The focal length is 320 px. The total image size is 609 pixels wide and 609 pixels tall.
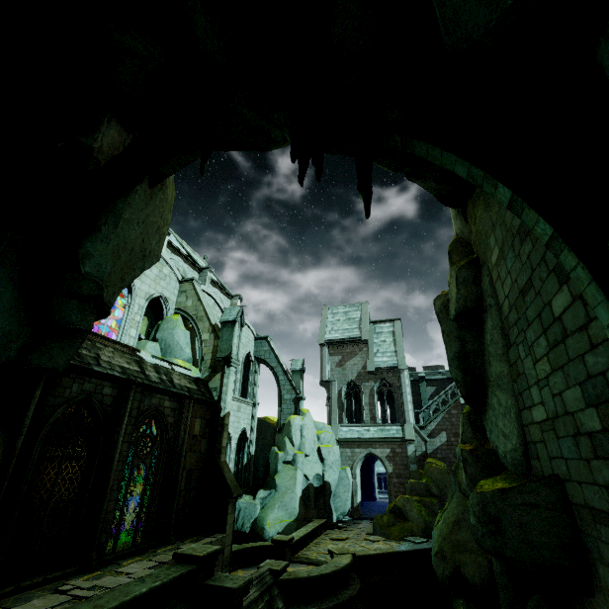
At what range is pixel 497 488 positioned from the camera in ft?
27.7

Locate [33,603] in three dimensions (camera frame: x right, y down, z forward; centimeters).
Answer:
(-639, 704, 745)

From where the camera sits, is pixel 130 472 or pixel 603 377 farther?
pixel 130 472

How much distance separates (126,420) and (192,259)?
71.0ft

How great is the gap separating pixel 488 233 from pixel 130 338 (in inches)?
685

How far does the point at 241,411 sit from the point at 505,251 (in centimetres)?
2357

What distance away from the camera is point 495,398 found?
10884 mm

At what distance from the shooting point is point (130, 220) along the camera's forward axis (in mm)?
8592

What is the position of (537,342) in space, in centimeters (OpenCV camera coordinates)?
(570, 94, 769)

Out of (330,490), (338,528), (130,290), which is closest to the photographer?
(130,290)

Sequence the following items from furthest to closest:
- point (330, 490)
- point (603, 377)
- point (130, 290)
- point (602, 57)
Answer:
point (330, 490) > point (130, 290) > point (603, 377) > point (602, 57)

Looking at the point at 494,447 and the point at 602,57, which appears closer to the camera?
the point at 602,57

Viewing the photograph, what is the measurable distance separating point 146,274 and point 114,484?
11693 mm

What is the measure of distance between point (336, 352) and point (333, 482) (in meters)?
12.8

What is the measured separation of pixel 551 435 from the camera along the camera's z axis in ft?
24.7

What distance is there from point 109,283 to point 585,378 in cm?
1075

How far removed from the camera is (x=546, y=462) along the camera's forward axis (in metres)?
8.03

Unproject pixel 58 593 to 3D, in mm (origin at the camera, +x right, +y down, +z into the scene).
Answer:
(-6233, 7344, 8026)

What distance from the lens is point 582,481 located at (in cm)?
632

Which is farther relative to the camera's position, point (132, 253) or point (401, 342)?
point (401, 342)

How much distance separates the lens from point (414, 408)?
32.3m

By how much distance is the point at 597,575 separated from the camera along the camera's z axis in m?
6.18

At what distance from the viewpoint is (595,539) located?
6094 millimetres
